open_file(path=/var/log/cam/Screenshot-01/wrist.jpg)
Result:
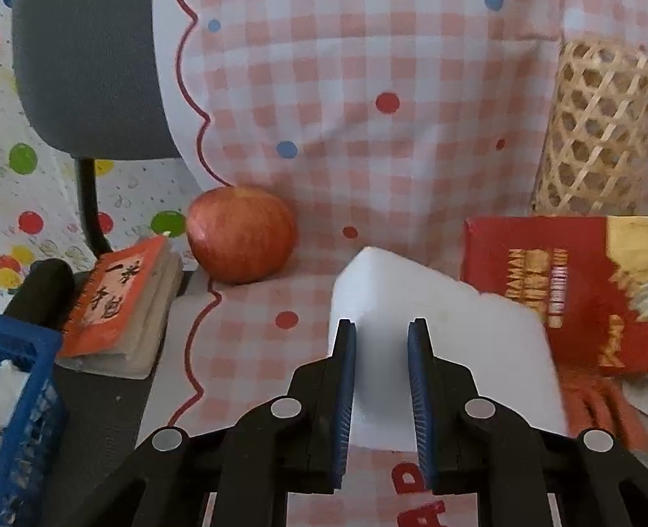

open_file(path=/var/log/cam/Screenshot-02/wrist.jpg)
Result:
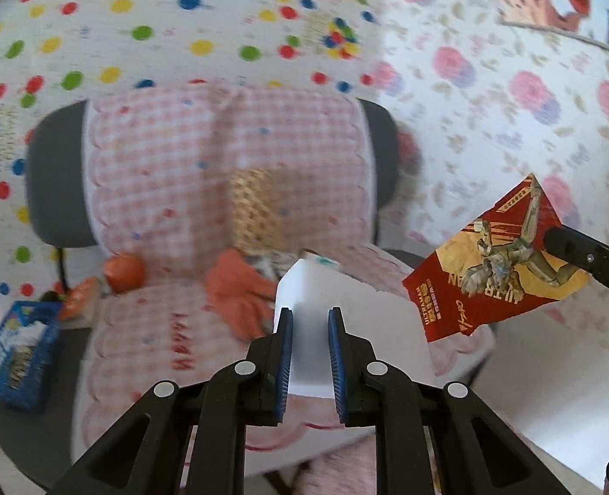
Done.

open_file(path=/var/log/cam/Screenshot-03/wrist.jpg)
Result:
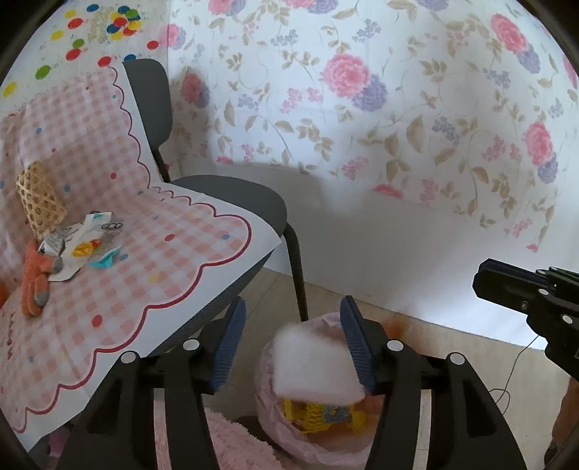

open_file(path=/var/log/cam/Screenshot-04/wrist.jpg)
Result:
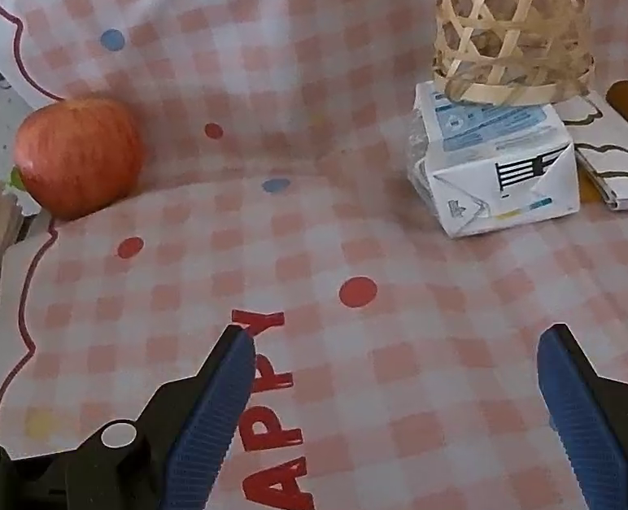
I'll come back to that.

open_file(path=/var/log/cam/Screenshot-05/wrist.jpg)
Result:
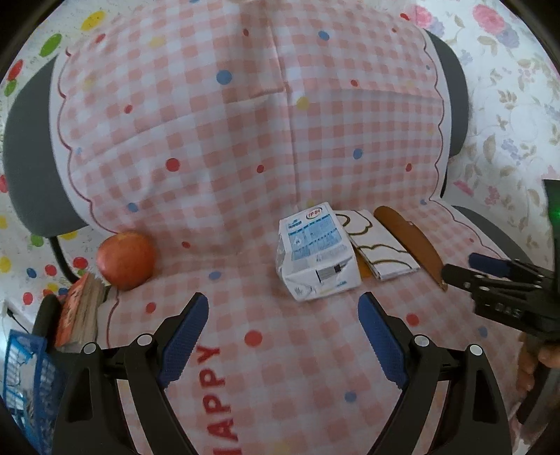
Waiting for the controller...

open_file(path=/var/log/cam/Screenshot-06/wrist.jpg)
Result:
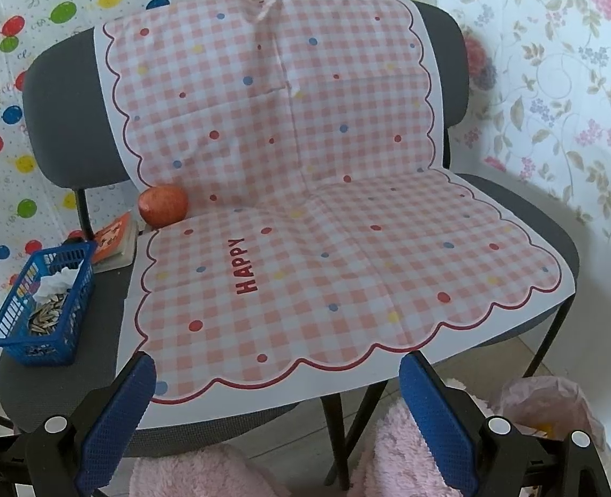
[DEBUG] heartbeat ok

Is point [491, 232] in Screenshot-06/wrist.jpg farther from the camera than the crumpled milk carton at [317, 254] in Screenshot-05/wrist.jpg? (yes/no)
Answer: Yes
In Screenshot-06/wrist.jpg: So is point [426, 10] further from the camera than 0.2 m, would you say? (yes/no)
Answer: Yes
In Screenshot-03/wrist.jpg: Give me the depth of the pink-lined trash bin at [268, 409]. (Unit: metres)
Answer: 0.252 m
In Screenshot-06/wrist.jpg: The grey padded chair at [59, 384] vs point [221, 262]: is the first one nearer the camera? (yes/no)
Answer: Yes
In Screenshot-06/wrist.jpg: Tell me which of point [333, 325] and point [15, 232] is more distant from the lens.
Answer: Point [15, 232]
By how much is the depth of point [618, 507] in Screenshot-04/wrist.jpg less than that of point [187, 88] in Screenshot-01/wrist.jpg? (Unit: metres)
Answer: 0.174 m
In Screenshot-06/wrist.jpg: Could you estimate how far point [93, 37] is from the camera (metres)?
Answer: 0.363 m
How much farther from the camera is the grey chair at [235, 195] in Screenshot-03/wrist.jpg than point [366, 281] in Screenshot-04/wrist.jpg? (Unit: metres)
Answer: 0.137 m
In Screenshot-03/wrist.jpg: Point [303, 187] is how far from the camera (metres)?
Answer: 0.594 m
